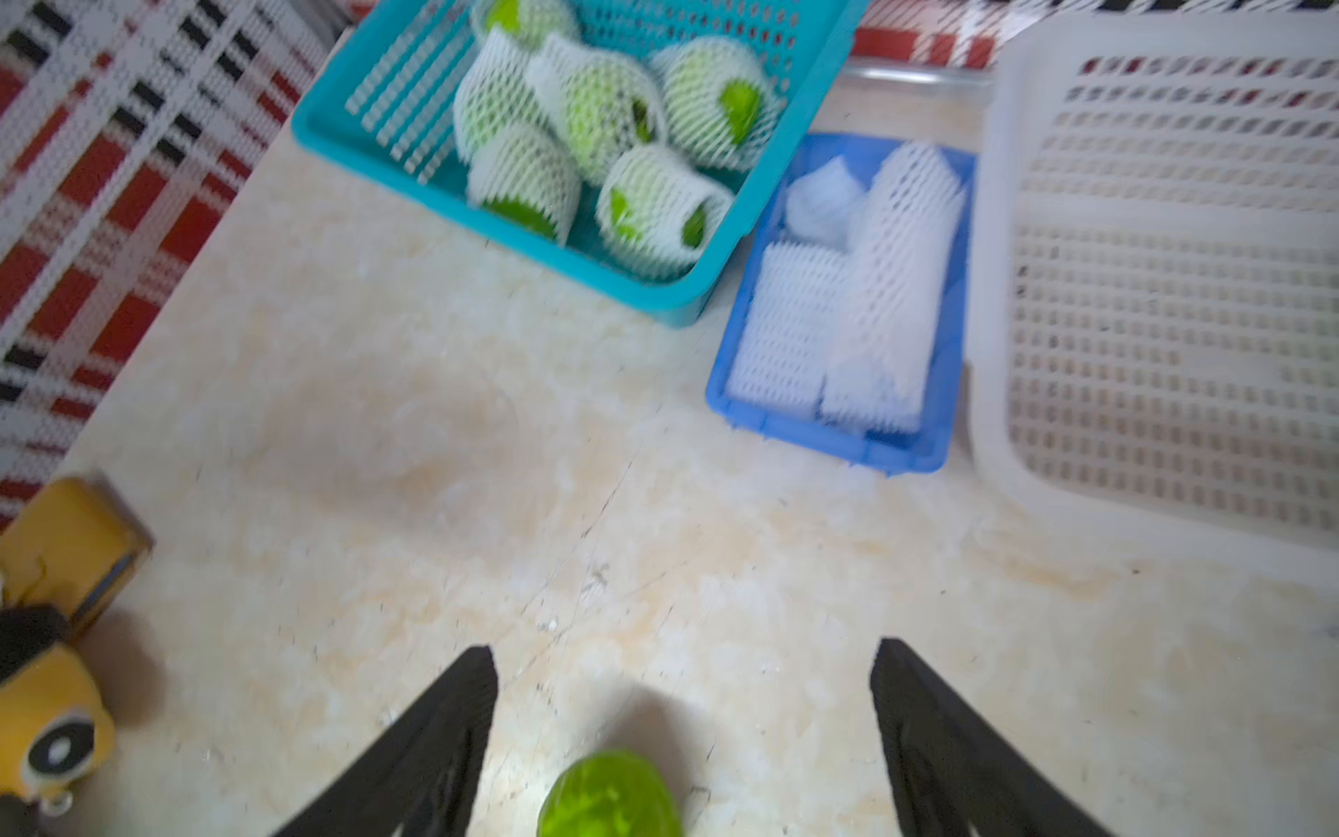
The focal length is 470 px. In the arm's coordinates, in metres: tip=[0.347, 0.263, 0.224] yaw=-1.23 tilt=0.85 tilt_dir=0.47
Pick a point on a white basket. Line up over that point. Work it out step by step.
White basket: pixel (1155, 306)
Going straight down, the gripper lands at: (726, 634)
Offset right in the image ≈ 0.287 m
Offset up in the image ≈ 0.186 m
Image right, in the arm's axes = (cos(yaw), sin(yaw)) = (cos(-1.23), sin(-1.23)) = (0.334, -0.942)
Image up, in the arm's axes = (-sin(yaw), cos(yaw)) = (0.942, 0.334)
Move = offset right * image right + offset up * image up = 0.287 * (0.334, -0.942) + 0.186 * (0.942, 0.334) = (0.271, -0.208) m
New position = tip + move = (0.347, 0.263) + (0.271, -0.208) = (0.618, 0.055) m
Distance to move = sqrt(0.271^2 + (-0.208)^2) = 0.342 m
Lined up before moving (within 0.02 m)? 0.342 >= 0.02, so no
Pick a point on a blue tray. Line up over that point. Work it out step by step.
Blue tray: pixel (890, 451)
Going straight down, the gripper lands at: (726, 634)
Offset right in the image ≈ 0.095 m
Offset up in the image ≈ 0.087 m
Image right, in the arm's axes = (cos(yaw), sin(yaw)) = (cos(-1.23), sin(-1.23)) = (0.334, -0.942)
Image up, in the arm's axes = (-sin(yaw), cos(yaw)) = (0.942, 0.334)
Move = offset right * image right + offset up * image up = 0.095 * (0.334, -0.942) + 0.087 * (0.942, 0.334) = (0.114, -0.060) m
New position = tip + move = (0.347, 0.263) + (0.114, -0.060) = (0.461, 0.203) m
Distance to move = sqrt(0.114^2 + (-0.060)^2) = 0.129 m
Lined up before moving (within 0.02 m)? 0.129 >= 0.02, so no
